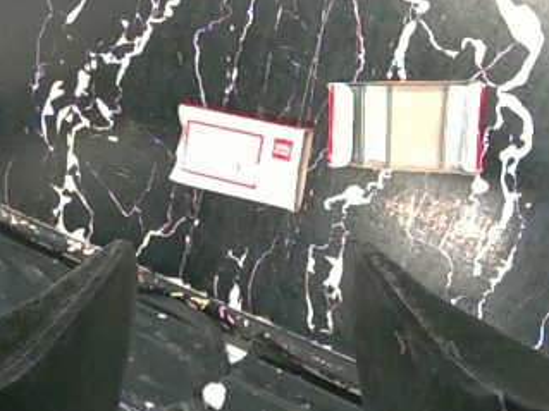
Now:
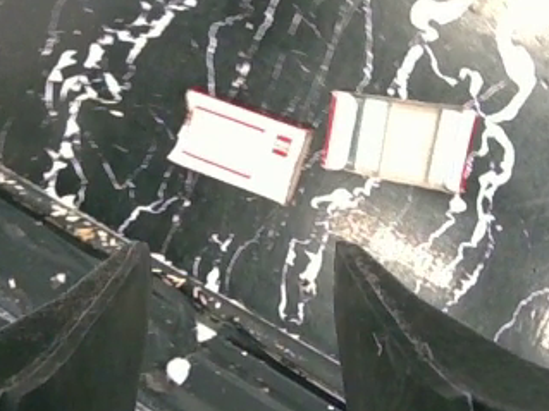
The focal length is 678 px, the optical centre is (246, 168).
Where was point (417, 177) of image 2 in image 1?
[430, 163]
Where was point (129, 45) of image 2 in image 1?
[115, 67]
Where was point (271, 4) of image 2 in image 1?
[251, 2]
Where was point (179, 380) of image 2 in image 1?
[217, 406]
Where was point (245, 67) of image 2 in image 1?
[234, 72]
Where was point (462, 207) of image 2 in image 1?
[484, 188]
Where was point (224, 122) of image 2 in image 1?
[220, 133]
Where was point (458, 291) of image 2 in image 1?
[493, 279]
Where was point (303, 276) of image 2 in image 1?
[327, 282]
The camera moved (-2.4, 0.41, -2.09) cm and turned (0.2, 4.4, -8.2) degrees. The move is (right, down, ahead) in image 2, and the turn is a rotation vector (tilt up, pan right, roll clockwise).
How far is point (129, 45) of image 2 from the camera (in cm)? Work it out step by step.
In image 1: (115, 67)
Lens distortion: small
Corrected for the turn = (115, 67) rotated by (-0.2, -4.4, 8.2) degrees = (76, 46)
Disparity in x = 76 - 129 = -53 px
Pixels from centre = 76 - 246 = -170 px
Depth = (focal length * move right - pixels from centre * move ahead) / disparity = (678 * (-2.4) - (-170) * (-2.09)) / (-53) = (-1627.2 - 355.3) / (-53) = -1982.5 / (-53) = 37.4 cm
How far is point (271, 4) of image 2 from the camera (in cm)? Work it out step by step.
In image 1: (251, 2)
Lens distortion: small
Corrected for the turn = (251, 2) rotated by (-0.2, -4.4, 8.2) degrees = (223, 3)
Disparity in x = 223 - 271 = -48 px
Pixels from centre = 223 - 246 = -23 px
Depth = (focal length * move right - pixels from centre * move ahead) / disparity = (678 * (-2.4) - (-23) * (-2.09)) / (-48) = (-1627.2 - 48.07) / (-48) = -1675.27 / (-48) = 34.9 cm
